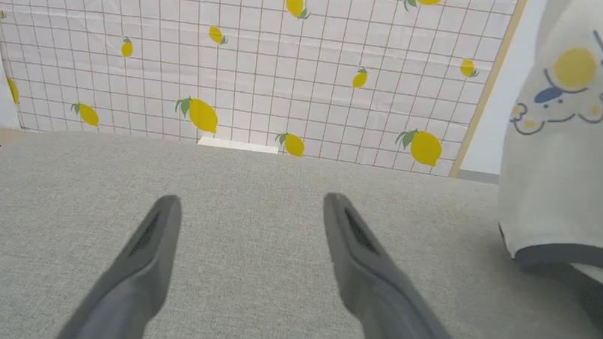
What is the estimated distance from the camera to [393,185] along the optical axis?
1.512 feet

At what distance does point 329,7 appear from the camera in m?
0.866

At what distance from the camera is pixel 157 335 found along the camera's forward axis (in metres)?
0.226

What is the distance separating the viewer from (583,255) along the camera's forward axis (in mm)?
281

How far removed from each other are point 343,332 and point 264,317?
55 millimetres

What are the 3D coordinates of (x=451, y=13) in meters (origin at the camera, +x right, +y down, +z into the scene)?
(0.322, -0.340, 0.874)

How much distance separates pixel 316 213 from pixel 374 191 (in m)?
0.094

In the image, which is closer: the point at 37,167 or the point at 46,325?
the point at 46,325

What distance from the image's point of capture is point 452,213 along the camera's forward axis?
41.7 centimetres

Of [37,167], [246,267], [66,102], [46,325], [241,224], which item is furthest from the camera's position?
[66,102]

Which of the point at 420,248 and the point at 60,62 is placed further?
the point at 60,62

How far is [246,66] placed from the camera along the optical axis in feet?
3.035

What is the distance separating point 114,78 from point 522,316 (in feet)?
3.252

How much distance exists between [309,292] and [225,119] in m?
0.775

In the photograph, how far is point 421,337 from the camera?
0.081 meters

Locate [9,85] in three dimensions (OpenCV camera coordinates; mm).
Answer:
(-838, -247, 938)

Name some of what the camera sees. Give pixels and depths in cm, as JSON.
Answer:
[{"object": "grid-patterned panel", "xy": [248, 37], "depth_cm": 89.2}]

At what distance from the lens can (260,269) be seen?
29.4cm
